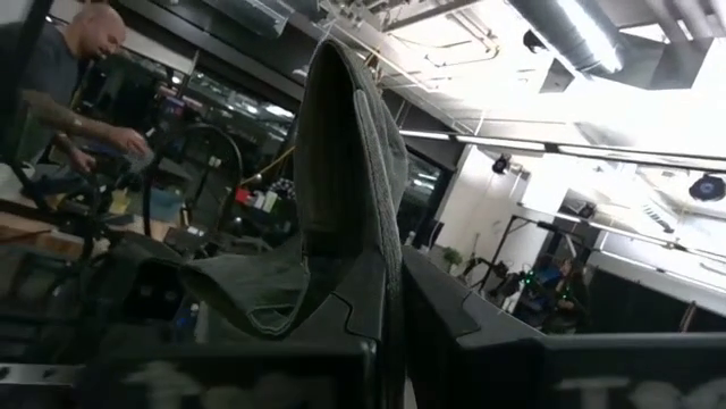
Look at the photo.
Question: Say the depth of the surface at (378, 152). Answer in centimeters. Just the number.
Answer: 11

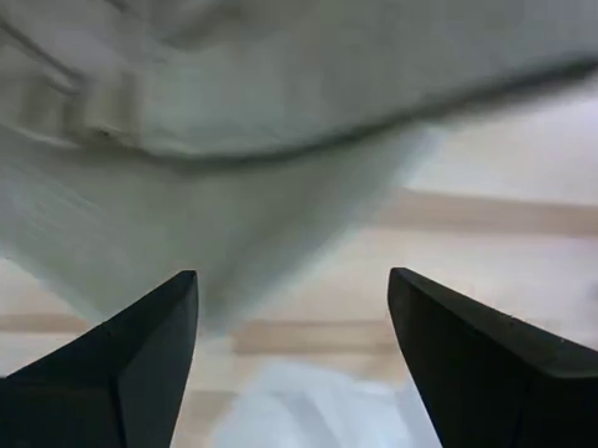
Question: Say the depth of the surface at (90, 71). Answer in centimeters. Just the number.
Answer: 12

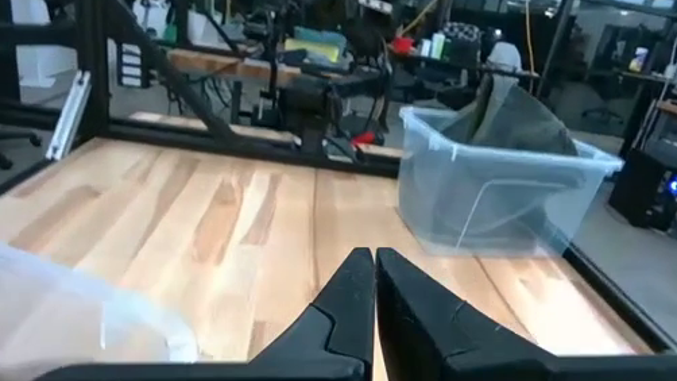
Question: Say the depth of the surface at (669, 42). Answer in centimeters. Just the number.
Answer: 413

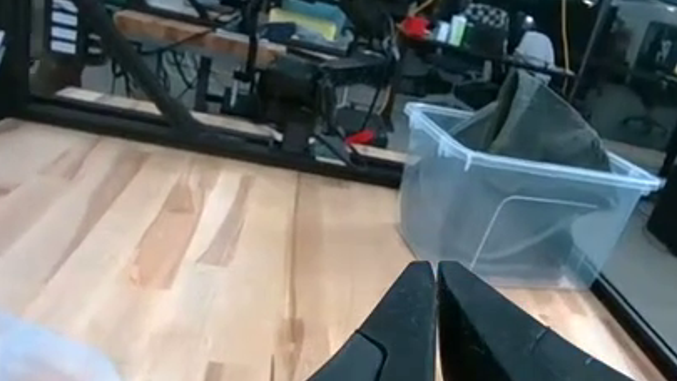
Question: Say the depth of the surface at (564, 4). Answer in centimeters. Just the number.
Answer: 475

